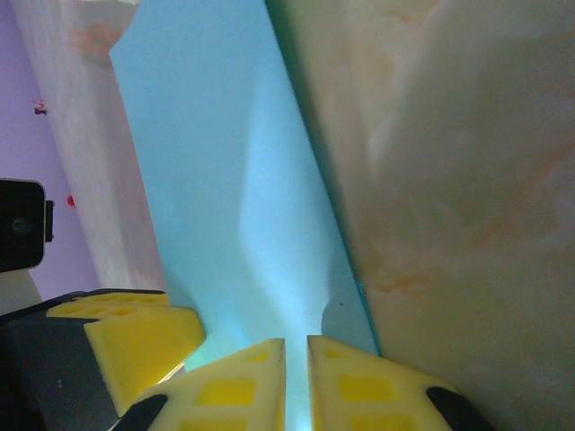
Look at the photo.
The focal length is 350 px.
Input: Could you tell me how far to the left or right the wrinkled sheet located at (68, 36) is from the fingers, in inches? Leave out the unit. Positive means left.
Output: 6.6
Input: How far away from the fingertips is the partly blue paper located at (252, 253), in inches? Leave out the unit.
Output: 1.2
Input: Is moving up or moving down in the wrist cam view what aims the gripper at the wrinkled sheet located at (68, 36)?
Output: up
Input: How far ahead of the fingertips, along the approach axis, is the wrinkled sheet located at (68, 36), in inches? Leave out the unit.
Output: 8.8
